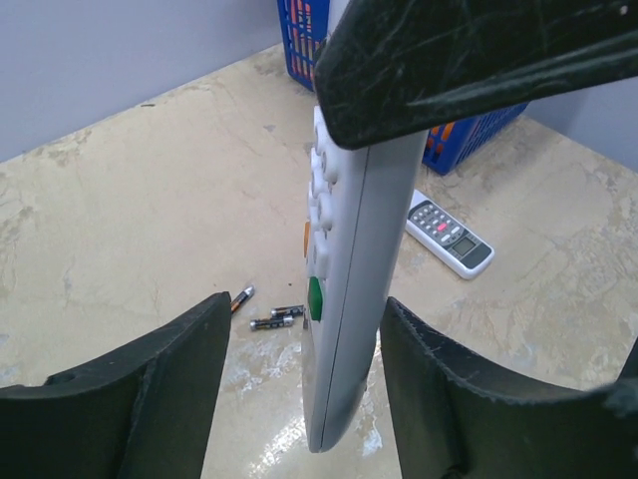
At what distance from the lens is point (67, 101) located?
0.52 m

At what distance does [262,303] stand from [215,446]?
0.453 ft

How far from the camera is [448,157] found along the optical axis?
1.676ft

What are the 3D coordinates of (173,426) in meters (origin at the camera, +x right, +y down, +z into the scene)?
(-0.037, 0.045, 0.095)

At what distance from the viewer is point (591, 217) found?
0.51 m

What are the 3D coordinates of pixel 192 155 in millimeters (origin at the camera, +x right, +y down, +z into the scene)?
(-182, -120, 534)

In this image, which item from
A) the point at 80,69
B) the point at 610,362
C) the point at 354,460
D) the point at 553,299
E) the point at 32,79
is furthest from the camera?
the point at 80,69

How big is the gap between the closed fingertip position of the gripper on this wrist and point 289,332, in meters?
0.25

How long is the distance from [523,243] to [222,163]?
0.40 meters

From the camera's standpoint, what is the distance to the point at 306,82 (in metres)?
0.64

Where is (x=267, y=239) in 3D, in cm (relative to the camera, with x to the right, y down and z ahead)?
(-6.8, -0.3, 45.6)

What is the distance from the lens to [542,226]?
497mm

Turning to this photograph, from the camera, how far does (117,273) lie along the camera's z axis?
0.42 metres

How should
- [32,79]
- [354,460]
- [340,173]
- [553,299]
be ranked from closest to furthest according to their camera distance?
1. [340,173]
2. [354,460]
3. [553,299]
4. [32,79]

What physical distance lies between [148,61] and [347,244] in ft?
2.04

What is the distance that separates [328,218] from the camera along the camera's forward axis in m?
0.08

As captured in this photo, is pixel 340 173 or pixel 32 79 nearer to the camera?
pixel 340 173

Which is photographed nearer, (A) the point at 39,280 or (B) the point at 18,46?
(A) the point at 39,280

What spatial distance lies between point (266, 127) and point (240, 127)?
0.04 meters

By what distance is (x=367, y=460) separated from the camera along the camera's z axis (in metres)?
0.33

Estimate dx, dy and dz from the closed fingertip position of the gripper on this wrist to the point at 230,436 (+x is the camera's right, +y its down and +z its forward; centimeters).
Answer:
(-7.3, 14.2, 18.2)

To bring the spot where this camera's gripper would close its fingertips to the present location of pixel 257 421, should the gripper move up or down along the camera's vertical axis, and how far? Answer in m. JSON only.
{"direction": "down", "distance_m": 0.132}

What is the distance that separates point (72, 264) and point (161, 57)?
0.35m

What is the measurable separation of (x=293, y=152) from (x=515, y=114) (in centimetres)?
34.9

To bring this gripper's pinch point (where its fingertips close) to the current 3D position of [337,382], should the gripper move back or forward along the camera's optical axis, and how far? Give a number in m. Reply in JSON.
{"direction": "back", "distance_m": 0.045}

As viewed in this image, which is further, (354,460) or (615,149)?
(615,149)

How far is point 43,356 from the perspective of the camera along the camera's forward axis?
36.0 cm
